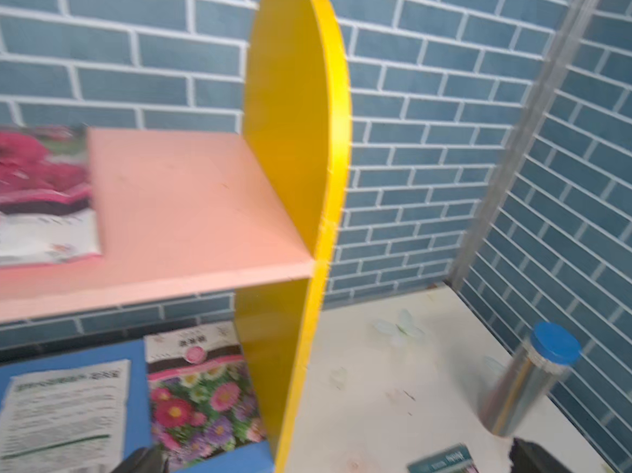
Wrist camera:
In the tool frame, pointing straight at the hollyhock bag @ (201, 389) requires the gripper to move down.
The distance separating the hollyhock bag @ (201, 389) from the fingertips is 0.386 m.
